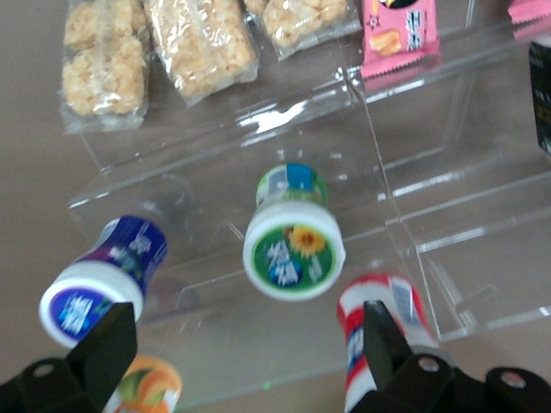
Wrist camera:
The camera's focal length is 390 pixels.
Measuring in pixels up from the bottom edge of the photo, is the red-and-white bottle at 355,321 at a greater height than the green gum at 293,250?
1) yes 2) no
2
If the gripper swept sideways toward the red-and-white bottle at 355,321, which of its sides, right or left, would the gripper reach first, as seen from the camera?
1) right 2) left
2
